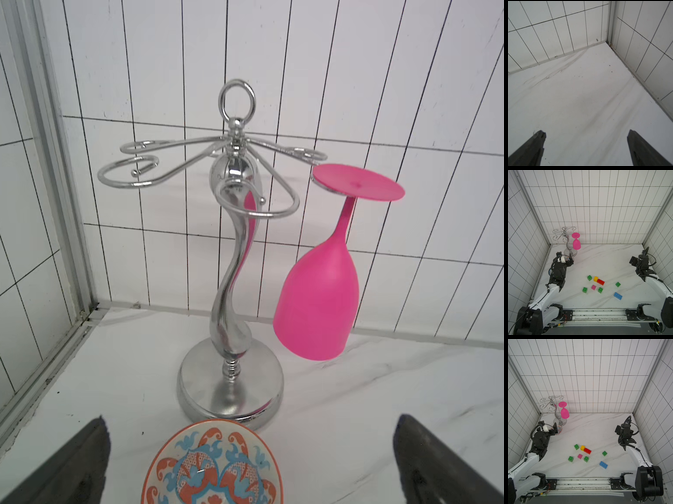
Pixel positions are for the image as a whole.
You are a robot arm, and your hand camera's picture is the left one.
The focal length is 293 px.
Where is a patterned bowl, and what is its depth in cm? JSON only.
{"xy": [211, 474], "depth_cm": 29.9}
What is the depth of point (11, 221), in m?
0.397
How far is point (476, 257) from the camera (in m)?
0.467
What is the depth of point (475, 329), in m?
0.519
